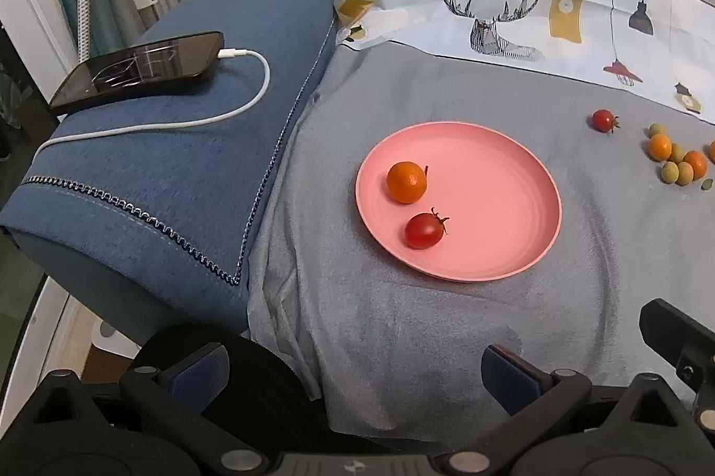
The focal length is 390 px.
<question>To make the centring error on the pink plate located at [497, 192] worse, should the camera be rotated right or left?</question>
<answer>left</answer>
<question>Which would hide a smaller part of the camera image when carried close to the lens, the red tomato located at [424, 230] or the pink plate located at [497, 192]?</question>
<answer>the red tomato</answer>
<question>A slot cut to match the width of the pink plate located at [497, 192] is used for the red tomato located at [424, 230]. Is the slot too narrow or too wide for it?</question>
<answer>too wide</answer>
